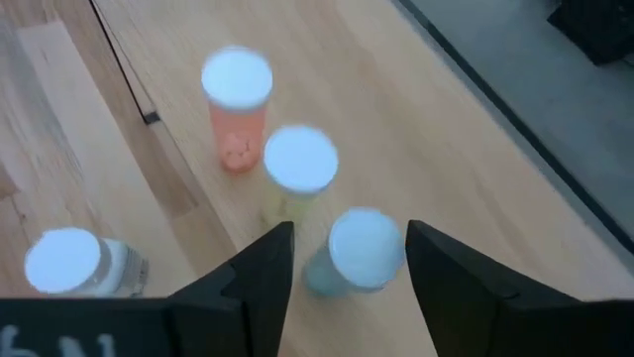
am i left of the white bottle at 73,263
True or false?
false
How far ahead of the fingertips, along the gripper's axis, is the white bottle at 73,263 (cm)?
6.8 cm
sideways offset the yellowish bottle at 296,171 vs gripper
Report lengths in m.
0.020 m to the left
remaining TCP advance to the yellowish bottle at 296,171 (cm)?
1.1 cm
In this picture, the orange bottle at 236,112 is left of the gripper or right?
left
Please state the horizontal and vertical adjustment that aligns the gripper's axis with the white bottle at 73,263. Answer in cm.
16.3 cm to the left and 5.8 cm down
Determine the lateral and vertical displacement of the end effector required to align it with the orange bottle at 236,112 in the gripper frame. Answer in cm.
4.4 cm to the left and 3.8 cm up
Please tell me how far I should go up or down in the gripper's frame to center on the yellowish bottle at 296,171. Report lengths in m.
0.020 m up
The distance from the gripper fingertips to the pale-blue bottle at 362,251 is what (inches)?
0.4 in
